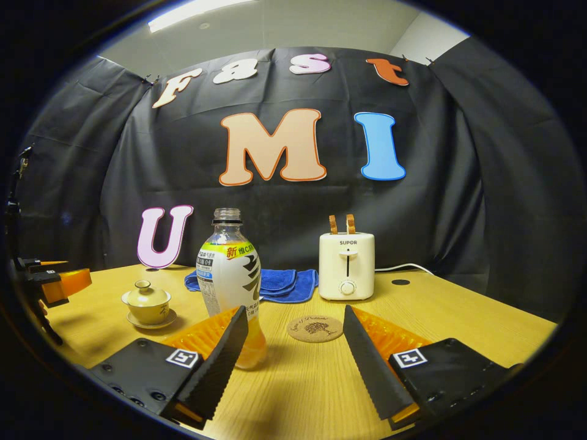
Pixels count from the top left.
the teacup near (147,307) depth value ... 0.200 m
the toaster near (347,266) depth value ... 0.392 m
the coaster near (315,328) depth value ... 0.276 m
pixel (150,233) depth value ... 0.721 m
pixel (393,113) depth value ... 0.599 m
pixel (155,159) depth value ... 0.737 m
